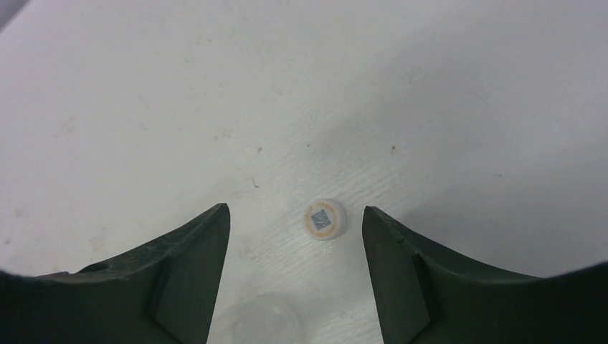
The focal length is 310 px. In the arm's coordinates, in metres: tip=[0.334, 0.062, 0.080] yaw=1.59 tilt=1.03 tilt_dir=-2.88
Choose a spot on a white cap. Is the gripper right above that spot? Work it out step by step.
White cap: pixel (325, 214)
Spot straight below the gripper: (337, 208)
Offset right in the image: about -0.009 m
Offset up in the image: about -0.005 m
Image right, in the arm's axes = (cos(yaw), sin(yaw)) = (cos(1.59), sin(1.59)) = (-0.019, 1.000)
Image up, in the arm's axes = (-sin(yaw), cos(yaw)) = (-1.000, -0.019)
Move = offset right * image right + offset up * image up = -0.009 * (-0.019, 1.000) + (-0.005) * (-1.000, -0.019) = (0.005, -0.009) m
New position = tip + move = (0.334, 0.062) + (0.005, -0.009) = (0.339, 0.053) m
Distance to move = sqrt(0.005^2 + (-0.009)^2) = 0.010 m
Lined up (within 0.02 m)? 0.010 < 0.02, so yes
